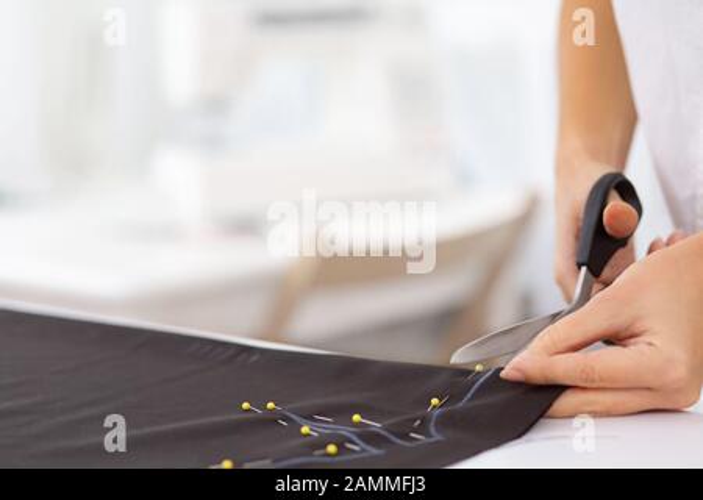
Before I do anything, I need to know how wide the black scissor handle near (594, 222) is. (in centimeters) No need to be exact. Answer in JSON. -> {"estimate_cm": 4}
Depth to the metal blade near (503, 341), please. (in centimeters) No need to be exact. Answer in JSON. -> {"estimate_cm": 121}
